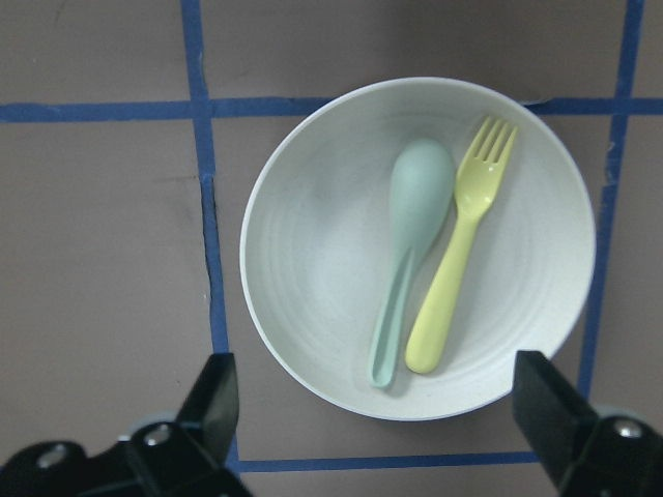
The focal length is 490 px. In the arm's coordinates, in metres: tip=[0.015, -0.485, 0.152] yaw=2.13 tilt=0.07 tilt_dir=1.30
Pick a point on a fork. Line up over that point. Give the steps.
Fork: at (456, 260)
Where the gripper would land: (352, 250)
Offset right in the picture ≈ 0.060 m
Offset up in the picture ≈ -0.004 m
Picture right, in the arm's axes = (cos(yaw), sin(yaw)) = (cos(2.13), sin(2.13)) = (-0.531, 0.848)
Picture up, in the arm's axes = (-sin(yaw), cos(yaw)) = (-0.848, -0.531)
Move = offset right * picture right + offset up * picture up = 0.060 * (-0.531, 0.848) + (-0.004) * (-0.848, -0.531) = (-0.028, 0.053) m
Target = tip + move = (0.015, -0.485) + (-0.028, 0.053) = (-0.013, -0.432) m
Distance to move = sqrt((-0.028)^2 + 0.053^2) = 0.060 m
Lined up before moving (within 0.02 m)? 0.060 >= 0.02, so no
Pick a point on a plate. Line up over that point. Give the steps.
Plate: at (312, 260)
Where the gripper would land: (352, 250)
Offset right in the picture ≈ -0.025 m
Offset up in the picture ≈ -0.004 m
Picture right, in the arm's axes = (cos(yaw), sin(yaw)) = (cos(2.13), sin(2.13)) = (-0.531, 0.848)
Picture up, in the arm's axes = (-sin(yaw), cos(yaw)) = (-0.848, -0.531)
Move = offset right * picture right + offset up * picture up = -0.025 * (-0.531, 0.848) + (-0.004) * (-0.848, -0.531) = (0.017, -0.019) m
Target = tip + move = (0.015, -0.485) + (0.017, -0.019) = (0.032, -0.504) m
Distance to move = sqrt(0.017^2 + (-0.019)^2) = 0.025 m
Lined up before moving (within 0.02 m)? 0.025 >= 0.02, so no
